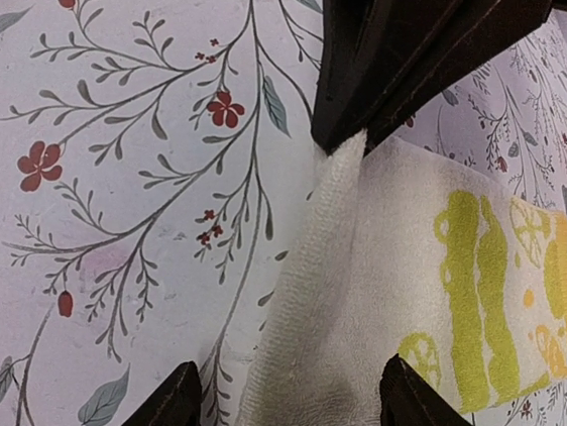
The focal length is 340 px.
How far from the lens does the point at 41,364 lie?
0.283 feet

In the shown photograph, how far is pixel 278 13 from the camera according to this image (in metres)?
0.15

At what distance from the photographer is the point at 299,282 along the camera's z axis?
0.321 ft

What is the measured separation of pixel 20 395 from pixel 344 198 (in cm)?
12.6

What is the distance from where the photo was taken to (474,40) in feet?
0.24

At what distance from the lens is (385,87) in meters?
0.08

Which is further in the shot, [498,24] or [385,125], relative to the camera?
[385,125]

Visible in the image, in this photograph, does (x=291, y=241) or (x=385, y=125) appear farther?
(x=291, y=241)

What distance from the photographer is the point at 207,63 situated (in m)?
0.13

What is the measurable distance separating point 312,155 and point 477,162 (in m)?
0.12

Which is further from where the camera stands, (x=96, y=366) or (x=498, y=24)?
(x=96, y=366)

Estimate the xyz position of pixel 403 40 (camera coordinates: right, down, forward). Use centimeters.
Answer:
(2.9, -4.2, 7.3)

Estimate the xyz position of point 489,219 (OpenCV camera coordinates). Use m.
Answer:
(0.112, 0.004, 0.163)

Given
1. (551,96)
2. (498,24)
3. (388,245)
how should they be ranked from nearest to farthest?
(498,24) → (388,245) → (551,96)

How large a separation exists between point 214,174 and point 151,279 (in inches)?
1.72

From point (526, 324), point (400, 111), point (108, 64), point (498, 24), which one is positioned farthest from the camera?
point (526, 324)

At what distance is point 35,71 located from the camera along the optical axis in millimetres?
102

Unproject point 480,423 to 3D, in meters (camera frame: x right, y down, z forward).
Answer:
(0.114, 0.123, 0.151)

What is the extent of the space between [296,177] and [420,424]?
0.10 meters

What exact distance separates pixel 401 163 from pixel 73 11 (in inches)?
6.44

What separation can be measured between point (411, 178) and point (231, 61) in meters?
0.10

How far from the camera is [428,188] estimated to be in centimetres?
15.4

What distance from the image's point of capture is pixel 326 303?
106mm
